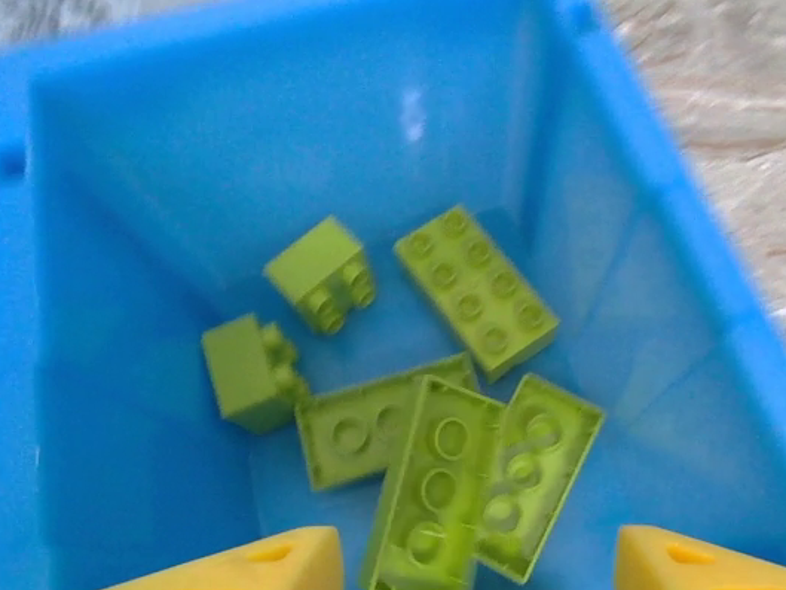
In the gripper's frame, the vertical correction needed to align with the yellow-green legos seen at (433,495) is 5.1cm down.
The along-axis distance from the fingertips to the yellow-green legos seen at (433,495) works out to 7.5cm.
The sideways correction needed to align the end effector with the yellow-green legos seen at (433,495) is 1.4cm left.
